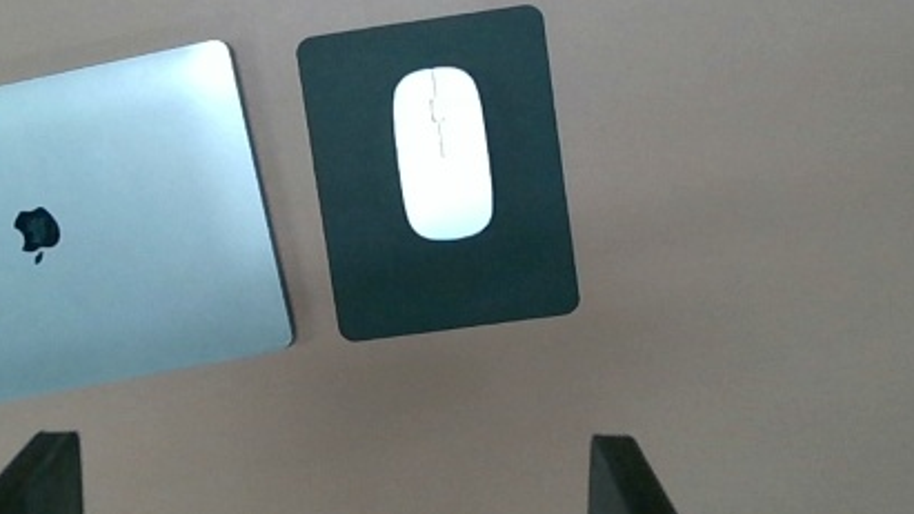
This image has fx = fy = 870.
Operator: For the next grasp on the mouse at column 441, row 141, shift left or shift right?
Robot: right
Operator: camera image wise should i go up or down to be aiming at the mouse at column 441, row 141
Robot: up
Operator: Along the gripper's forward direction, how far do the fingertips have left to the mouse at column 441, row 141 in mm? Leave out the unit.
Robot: 408
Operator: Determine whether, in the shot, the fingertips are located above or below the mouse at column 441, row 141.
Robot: below
